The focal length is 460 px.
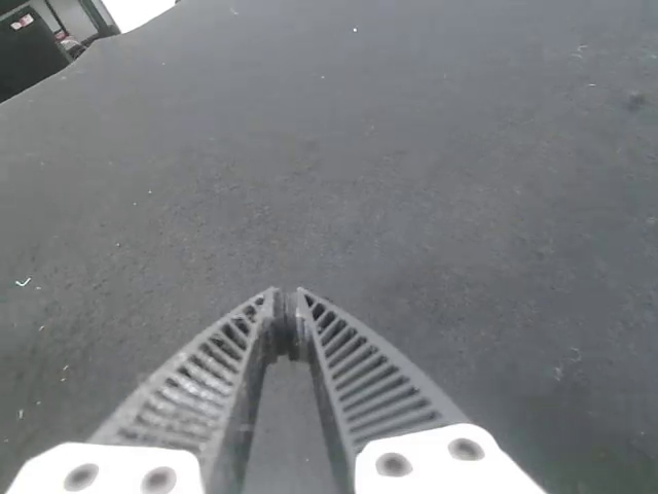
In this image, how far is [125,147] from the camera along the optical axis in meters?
0.314

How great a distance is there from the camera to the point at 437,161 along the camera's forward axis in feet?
0.788

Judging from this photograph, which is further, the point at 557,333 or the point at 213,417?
the point at 557,333

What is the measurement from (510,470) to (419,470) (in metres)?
0.015

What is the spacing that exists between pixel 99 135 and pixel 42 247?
95 mm

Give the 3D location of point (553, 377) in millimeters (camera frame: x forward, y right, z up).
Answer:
(169, 78, -47)

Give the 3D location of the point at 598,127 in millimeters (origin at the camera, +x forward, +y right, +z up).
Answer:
(226, 126, 58)

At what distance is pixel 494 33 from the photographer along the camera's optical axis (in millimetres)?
285

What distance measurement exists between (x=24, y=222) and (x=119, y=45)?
18.8 centimetres

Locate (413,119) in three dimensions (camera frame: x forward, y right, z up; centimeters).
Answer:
(26.1, 4.2, 7.2)

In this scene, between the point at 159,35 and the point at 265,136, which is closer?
the point at 265,136

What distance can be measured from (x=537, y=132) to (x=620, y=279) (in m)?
0.088

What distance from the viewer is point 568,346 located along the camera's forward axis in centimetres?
17.3

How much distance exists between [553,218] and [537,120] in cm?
6.2

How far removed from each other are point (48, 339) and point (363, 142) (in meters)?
0.195

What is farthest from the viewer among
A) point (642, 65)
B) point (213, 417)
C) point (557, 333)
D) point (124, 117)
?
point (124, 117)

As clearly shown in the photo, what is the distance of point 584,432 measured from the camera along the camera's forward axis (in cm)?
15.6

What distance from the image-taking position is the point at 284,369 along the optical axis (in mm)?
195

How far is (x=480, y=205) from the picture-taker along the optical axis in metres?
0.218

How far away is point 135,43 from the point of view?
39.4cm

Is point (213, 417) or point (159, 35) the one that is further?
point (159, 35)

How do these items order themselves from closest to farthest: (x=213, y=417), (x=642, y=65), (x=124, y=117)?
(x=213, y=417) < (x=642, y=65) < (x=124, y=117)

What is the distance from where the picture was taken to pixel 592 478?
0.149 meters
